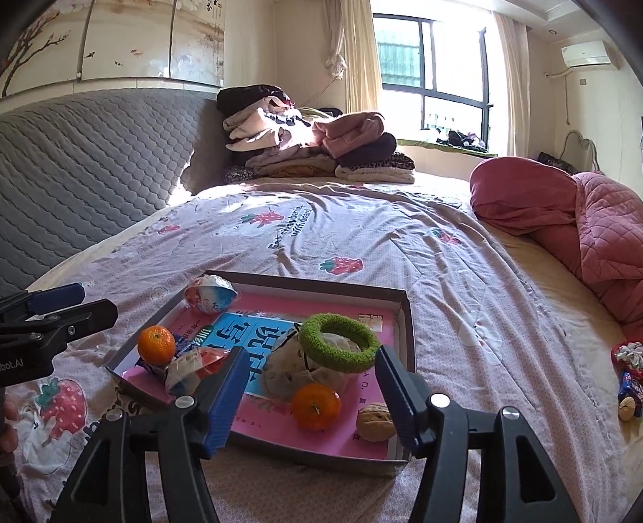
Compare the depth of the point at <255, 249> and the point at <291, 489>; which is closer to the camera?
a. the point at <255, 249> b. the point at <291, 489>
b
How far away does the point at <406, 145> sit from the point where this was shot?
a. 5.448 meters b. 11.887 meters c. 2.497 meters
c
Calculate the distance from the point at <406, 145> to the point at <255, 249>.
a. 1.303 meters b. 2.583 meters
b
